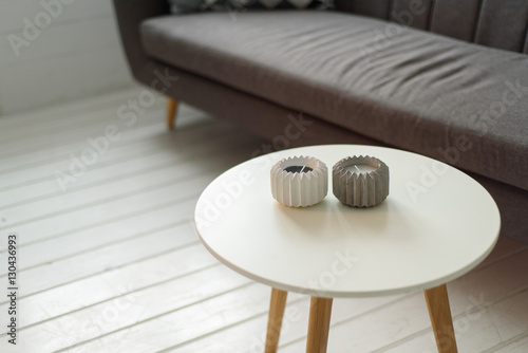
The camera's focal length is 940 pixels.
Q: What's the end-to-end length of the round white table top at pixel column 349, row 236?
(A) 0.49 meters (B) 0.95 meters
A: A
Q: the depth at the round white table top at pixel column 349, row 236?
(A) 0.33 meters (B) 1.52 meters (C) 0.70 meters
A: B
